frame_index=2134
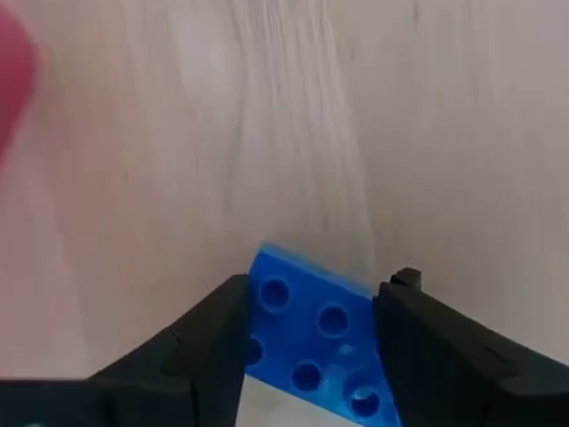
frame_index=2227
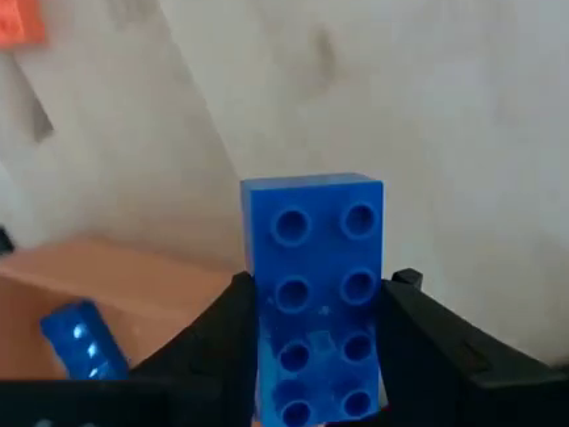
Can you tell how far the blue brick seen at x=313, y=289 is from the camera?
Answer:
3.8 in
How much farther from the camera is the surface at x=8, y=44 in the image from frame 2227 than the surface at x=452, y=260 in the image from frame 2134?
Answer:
4.9 in
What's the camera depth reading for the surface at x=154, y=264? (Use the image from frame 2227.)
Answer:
9.8 in
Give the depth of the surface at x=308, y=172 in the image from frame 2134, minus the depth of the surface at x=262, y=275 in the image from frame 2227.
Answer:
0.8 in
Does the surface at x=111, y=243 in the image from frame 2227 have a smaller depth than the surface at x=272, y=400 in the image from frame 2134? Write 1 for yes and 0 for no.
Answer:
0
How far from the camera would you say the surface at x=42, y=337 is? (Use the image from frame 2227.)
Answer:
11.8 in
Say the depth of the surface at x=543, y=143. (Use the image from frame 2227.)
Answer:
9.1 in
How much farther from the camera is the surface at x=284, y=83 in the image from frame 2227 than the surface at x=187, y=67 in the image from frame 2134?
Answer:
4.8 in
